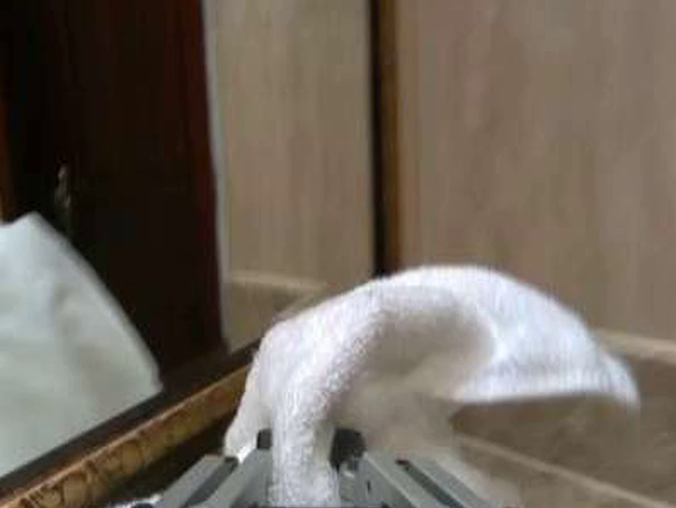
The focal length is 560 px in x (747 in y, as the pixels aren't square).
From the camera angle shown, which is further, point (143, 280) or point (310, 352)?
point (143, 280)

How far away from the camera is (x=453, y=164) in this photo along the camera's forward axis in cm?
65.1

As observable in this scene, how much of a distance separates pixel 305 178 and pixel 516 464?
37.5cm

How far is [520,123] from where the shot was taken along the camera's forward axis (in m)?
0.61

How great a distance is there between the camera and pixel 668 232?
0.55m

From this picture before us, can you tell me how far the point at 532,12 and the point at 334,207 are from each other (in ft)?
0.95

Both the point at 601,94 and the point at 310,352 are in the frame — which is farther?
the point at 601,94

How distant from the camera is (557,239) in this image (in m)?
0.60

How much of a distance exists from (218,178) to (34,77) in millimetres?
612

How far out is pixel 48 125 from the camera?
1.15 m

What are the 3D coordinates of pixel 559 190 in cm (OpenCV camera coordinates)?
(22.4, -5.0, 59.5)

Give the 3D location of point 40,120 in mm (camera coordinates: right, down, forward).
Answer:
(-669, -226, 1171)

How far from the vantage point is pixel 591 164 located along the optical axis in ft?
1.89

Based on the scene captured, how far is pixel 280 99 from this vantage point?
771mm

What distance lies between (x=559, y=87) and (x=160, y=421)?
0.46 meters

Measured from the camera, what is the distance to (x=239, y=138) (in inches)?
32.09

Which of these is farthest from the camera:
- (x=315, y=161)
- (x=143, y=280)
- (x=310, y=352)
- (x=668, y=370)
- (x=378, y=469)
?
(x=315, y=161)

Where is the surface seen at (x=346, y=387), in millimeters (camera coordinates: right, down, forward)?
(2, 37, 206)

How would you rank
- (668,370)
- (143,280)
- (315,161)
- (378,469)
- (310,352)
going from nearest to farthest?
(378,469)
(310,352)
(668,370)
(143,280)
(315,161)

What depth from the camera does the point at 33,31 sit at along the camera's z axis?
112.1 centimetres

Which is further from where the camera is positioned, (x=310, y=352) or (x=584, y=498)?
(x=584, y=498)

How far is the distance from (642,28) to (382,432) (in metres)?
0.47

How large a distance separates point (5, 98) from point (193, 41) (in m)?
0.65
